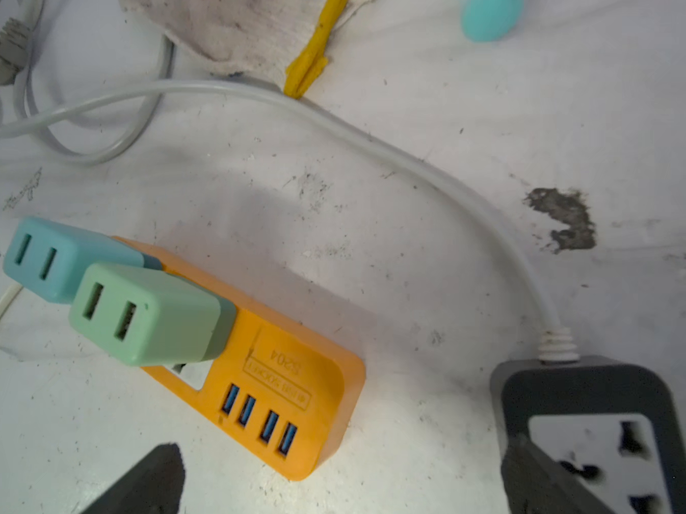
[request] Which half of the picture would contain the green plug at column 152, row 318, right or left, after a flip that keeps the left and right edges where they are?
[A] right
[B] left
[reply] B
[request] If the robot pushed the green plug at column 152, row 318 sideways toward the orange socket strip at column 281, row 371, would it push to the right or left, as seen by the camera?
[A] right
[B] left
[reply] A
